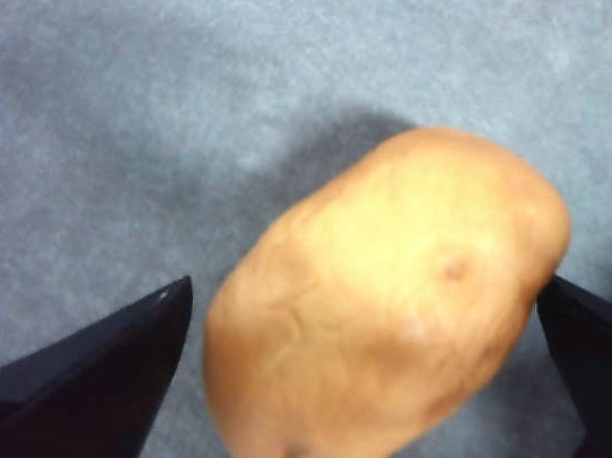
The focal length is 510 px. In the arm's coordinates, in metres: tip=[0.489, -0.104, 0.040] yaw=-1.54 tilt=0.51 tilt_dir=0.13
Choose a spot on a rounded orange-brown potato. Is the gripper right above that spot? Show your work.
Rounded orange-brown potato: pixel (386, 289)
Going straight down, the gripper lands at: (366, 291)
Gap right in the image ≈ 0.006 m
Gap up in the image ≈ 0.002 m
Image right, in the arm's axes = (cos(yaw), sin(yaw)) = (cos(-1.54), sin(-1.54)) = (0.031, -1.000)
Image up, in the arm's axes = (-sin(yaw), cos(yaw)) = (1.000, 0.031)
Move = gap right * image right + gap up * image up = 0.006 * (0.031, -1.000) + 0.002 * (1.000, 0.031) = (0.002, -0.006) m
New position = tip + move = (0.489, -0.104) + (0.002, -0.006) = (0.491, -0.110) m
Distance to move = sqrt(0.002^2 + (-0.006)^2) = 0.006 m
Lined up (within 0.02 m)? 0.006 < 0.02, so yes
